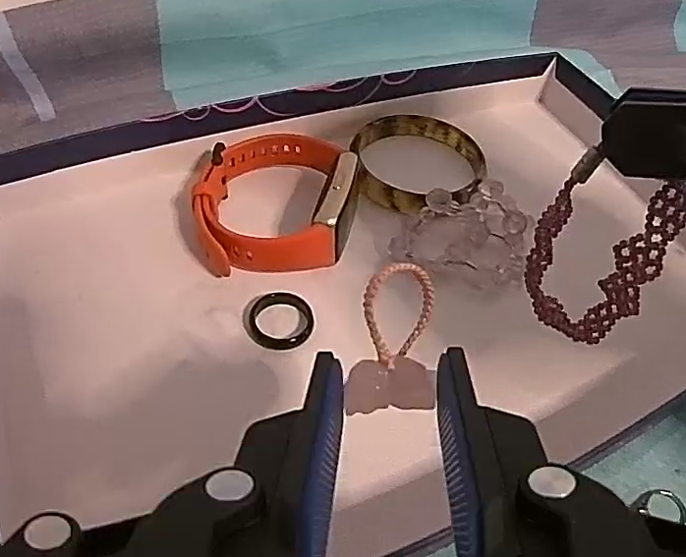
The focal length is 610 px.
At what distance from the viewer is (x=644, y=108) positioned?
0.130 metres

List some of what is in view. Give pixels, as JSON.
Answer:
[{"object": "purple bracelet", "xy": [607, 260]}, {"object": "clear beads", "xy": [470, 231]}, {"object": "pink charm", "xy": [396, 309]}]

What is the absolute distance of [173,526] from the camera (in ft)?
0.236

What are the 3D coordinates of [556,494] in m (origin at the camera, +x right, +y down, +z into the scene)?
(0.028, 0.030, 0.075)

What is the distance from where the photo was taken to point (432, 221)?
0.240 metres

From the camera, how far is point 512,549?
7.0 cm

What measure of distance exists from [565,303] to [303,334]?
0.104 metres

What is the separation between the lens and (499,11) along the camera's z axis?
0.373 m

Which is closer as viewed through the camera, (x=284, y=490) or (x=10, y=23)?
(x=284, y=490)

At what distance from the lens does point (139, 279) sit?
0.730 feet

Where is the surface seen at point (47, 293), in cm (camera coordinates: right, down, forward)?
(-11.4, 0.8, 21.4)

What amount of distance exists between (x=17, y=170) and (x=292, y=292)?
0.419ft

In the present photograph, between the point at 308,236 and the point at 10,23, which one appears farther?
the point at 10,23

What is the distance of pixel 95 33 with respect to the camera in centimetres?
29.2

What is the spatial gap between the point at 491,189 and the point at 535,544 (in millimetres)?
207

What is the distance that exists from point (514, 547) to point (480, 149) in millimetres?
225

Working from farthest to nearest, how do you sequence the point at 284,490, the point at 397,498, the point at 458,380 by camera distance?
1. the point at 397,498
2. the point at 458,380
3. the point at 284,490

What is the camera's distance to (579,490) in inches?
2.96
